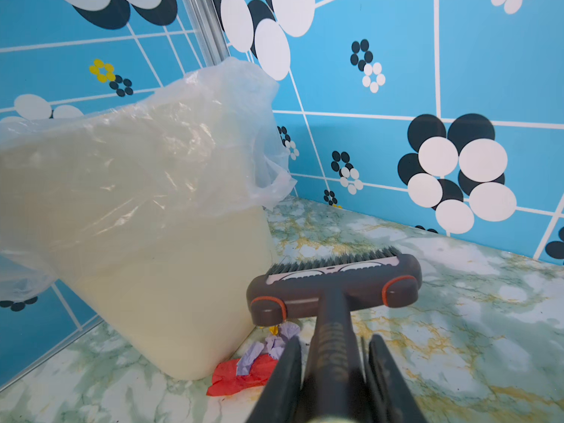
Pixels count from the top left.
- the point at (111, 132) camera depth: 19.4 centimeters.
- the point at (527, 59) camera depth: 20.9 centimeters.
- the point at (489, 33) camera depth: 22.4 centimeters.
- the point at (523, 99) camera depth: 22.4 centimeters.
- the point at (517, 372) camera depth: 20.0 centimeters.
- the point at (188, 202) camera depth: 21.5 centimeters.
